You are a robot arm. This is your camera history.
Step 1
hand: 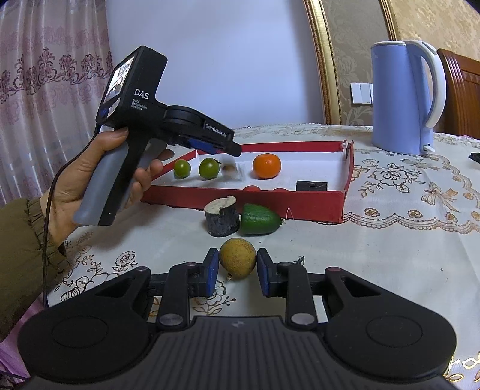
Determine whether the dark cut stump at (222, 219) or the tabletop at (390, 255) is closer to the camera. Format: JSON {"value": "tabletop"}
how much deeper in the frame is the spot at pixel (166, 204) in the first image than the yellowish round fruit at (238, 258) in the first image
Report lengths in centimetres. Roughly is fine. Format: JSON {"value_cm": 18}
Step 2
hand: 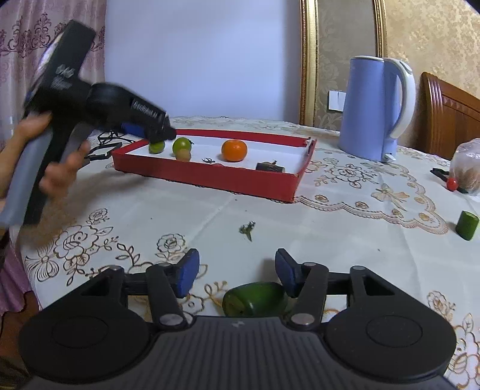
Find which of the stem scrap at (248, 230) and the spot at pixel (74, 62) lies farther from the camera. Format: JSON {"value": "stem scrap at (248, 230)"}
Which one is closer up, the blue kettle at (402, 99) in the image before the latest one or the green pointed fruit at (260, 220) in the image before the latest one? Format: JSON {"value": "green pointed fruit"}
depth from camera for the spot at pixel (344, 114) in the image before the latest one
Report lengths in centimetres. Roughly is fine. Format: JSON {"value_cm": 84}
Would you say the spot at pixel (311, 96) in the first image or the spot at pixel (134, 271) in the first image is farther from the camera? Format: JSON {"value": "spot at pixel (311, 96) in the first image"}
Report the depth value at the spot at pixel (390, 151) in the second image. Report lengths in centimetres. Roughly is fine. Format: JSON {"value_cm": 39}
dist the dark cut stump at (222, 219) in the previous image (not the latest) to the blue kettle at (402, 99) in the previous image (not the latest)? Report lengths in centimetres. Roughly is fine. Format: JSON {"value_cm": 40}
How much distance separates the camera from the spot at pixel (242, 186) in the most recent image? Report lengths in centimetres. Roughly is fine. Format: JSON {"value_cm": 27}
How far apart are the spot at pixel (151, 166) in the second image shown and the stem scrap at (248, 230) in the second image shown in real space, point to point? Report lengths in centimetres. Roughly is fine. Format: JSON {"value_cm": 19}
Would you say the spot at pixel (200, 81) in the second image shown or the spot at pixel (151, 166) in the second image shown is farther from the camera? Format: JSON {"value": "spot at pixel (200, 81) in the second image shown"}
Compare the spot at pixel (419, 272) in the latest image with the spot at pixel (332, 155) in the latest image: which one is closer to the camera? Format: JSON {"value": "spot at pixel (419, 272) in the latest image"}
